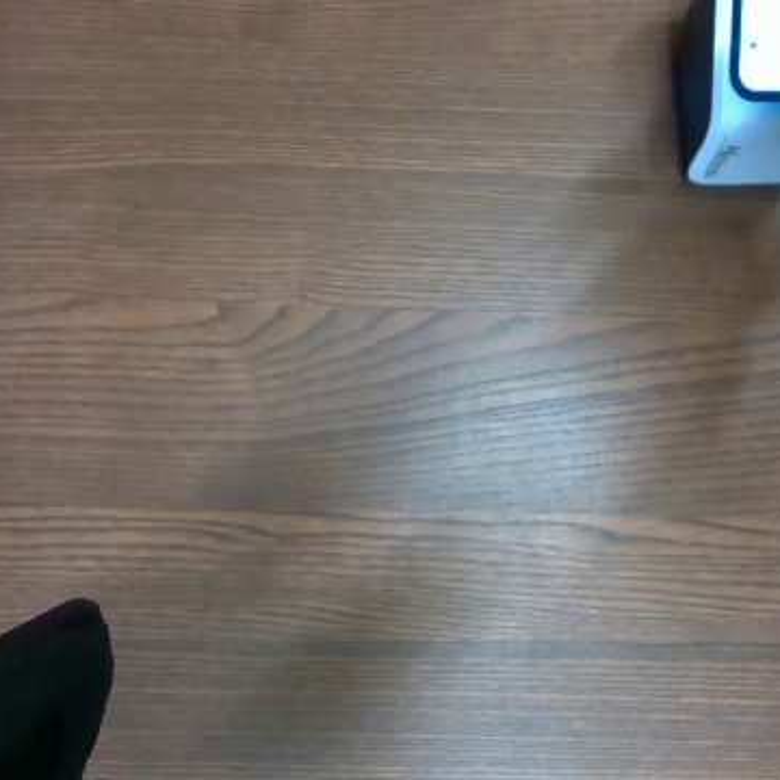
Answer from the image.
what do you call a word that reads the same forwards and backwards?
it's called a palindrome.
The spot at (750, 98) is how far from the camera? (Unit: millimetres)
389
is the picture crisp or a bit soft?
a bit soft and blurry
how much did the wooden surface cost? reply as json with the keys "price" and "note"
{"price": null, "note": "can't tell the price from the photo"}
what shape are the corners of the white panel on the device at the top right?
the corner you can see is rounded.
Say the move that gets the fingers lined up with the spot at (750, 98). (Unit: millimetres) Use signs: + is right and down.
157, -48
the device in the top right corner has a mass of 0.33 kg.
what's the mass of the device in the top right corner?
its mass is 0.33 kg.
